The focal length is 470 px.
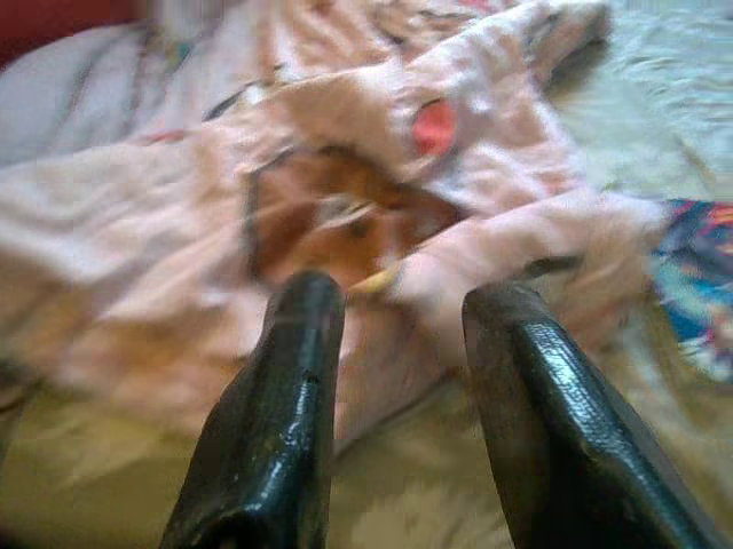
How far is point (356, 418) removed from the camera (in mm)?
249

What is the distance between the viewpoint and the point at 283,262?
0.351 meters

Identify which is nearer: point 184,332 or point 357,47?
point 184,332

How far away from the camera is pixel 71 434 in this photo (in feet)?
0.924

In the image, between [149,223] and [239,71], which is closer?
[149,223]

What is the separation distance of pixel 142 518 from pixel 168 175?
9.33 inches

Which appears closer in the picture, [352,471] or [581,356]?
[581,356]

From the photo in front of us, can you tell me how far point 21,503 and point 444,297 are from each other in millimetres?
282

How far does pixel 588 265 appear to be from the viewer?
292 mm

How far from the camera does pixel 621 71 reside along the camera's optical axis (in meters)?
0.668

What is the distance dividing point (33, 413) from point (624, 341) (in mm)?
400

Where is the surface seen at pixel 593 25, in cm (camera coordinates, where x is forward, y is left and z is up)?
(63.7, -30.9, 35.2)

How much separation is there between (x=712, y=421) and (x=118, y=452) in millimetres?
385

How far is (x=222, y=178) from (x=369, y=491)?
10.03 inches

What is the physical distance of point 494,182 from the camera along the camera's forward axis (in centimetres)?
43.3

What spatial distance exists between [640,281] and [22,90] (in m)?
0.505

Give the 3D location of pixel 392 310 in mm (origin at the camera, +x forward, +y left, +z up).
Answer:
(245, -11, -17)

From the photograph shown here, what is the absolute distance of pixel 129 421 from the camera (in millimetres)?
284

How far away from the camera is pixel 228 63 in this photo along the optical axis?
560mm

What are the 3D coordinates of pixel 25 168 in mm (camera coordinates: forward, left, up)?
(298, 224, 72)

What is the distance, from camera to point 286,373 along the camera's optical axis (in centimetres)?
6.5

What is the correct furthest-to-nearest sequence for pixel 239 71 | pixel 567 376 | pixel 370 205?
pixel 239 71 → pixel 370 205 → pixel 567 376

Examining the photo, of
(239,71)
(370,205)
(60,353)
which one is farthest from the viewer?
(239,71)
